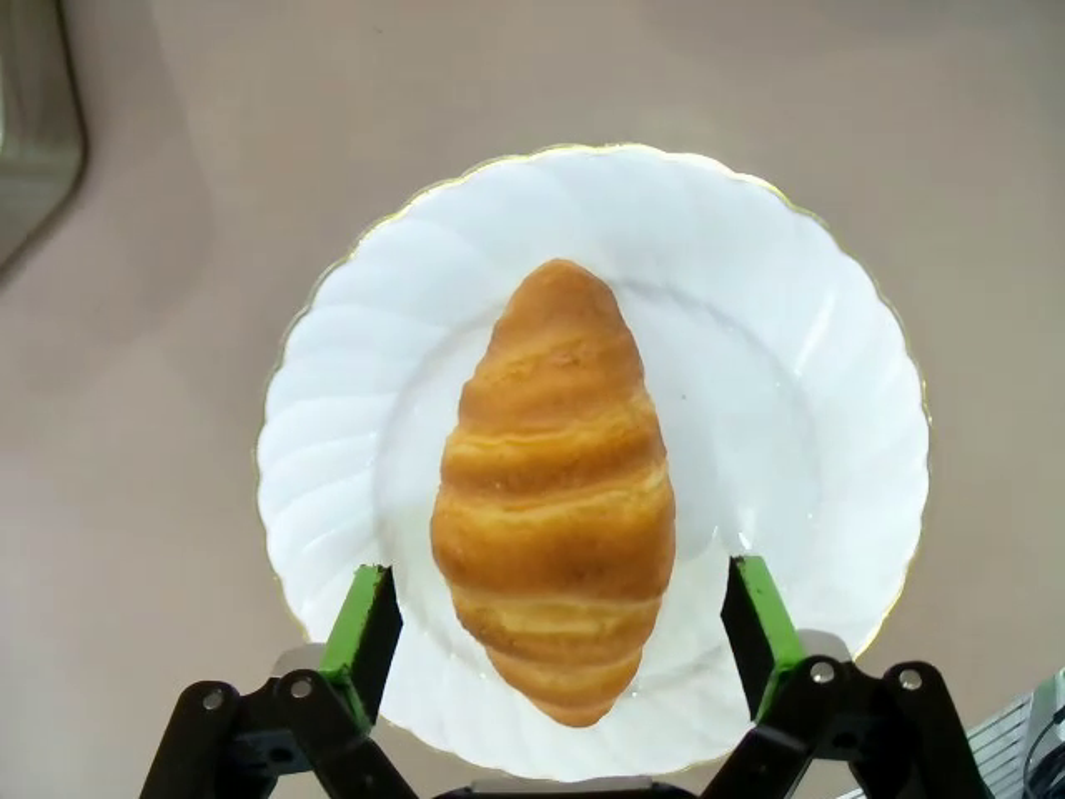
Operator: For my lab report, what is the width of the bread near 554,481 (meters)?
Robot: About 0.064 meters across.
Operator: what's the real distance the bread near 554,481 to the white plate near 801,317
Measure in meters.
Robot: Close to 0.087 meters.
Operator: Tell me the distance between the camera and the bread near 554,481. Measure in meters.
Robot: Around 0.145 meters.
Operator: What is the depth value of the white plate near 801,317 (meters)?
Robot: Depth: 0.162 meters.
